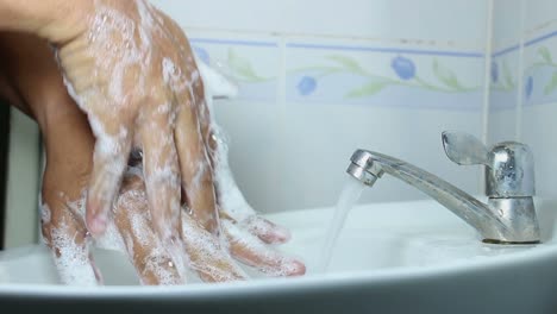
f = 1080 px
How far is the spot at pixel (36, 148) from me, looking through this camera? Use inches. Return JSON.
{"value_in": 39.4}
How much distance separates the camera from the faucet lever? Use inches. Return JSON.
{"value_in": 30.9}
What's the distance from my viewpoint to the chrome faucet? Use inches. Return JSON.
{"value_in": 31.6}
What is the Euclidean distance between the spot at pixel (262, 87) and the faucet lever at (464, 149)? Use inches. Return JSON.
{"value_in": 12.3}
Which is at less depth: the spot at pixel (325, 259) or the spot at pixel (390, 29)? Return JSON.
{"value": "spot at pixel (325, 259)"}
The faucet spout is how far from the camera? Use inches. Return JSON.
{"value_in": 31.2}
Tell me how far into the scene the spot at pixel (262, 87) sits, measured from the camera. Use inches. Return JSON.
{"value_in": 41.3}
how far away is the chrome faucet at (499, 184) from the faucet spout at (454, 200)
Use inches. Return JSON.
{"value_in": 1.5}
